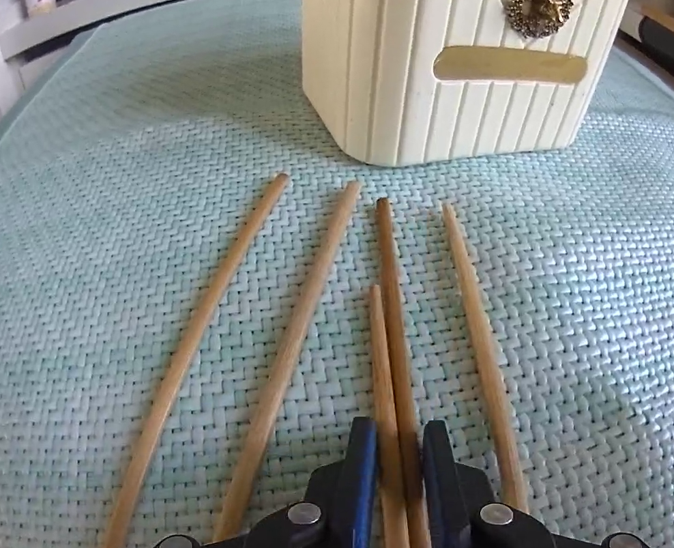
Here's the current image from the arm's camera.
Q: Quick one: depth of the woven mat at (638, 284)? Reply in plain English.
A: Looks like 0.163 meters.
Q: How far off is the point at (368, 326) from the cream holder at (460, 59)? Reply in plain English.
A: Around 0.127 meters.
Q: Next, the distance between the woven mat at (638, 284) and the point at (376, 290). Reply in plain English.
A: About 0.126 meters apart.
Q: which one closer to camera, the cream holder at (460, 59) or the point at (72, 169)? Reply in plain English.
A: The cream holder at (460, 59) is nearer.
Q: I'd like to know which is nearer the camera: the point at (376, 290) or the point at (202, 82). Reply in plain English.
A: The point at (376, 290) is in front.
